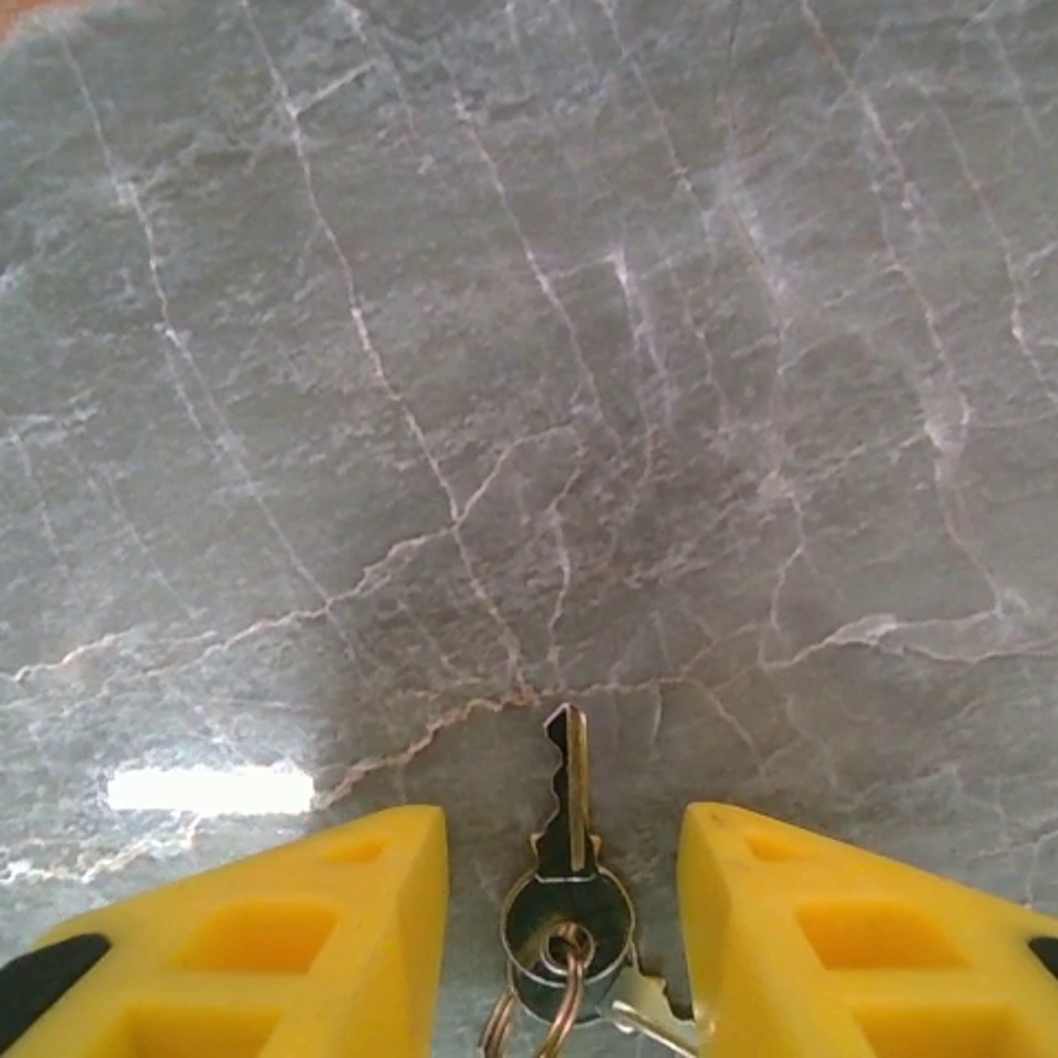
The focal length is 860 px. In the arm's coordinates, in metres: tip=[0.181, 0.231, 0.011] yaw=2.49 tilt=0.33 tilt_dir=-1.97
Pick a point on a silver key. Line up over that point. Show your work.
Silver key: pixel (567, 821)
Going straight down, the gripper lands at: (567, 845)
Gap right in the image ≈ 0.000 m
Gap up in the image ≈ 0.002 m
Image right, in the arm's axes = (cos(yaw), sin(yaw)) = (cos(2.49), sin(2.49)) = (-0.795, 0.606)
Image up, in the arm's axes = (-sin(yaw), cos(yaw)) = (-0.606, -0.795)
Move = gap right * image right + gap up * image up = 0.000 * (-0.795, 0.606) + 0.002 * (-0.606, -0.795) = (-0.001, -0.002) m
Goal = tip + move = (0.181, 0.231) + (-0.001, -0.002) = (0.180, 0.229) m
Length of the move = sqrt((-0.001)^2 + (-0.002)^2) = 0.002 m
Lined up before moving (within 0.02 m)? 0.002 < 0.02, so yes
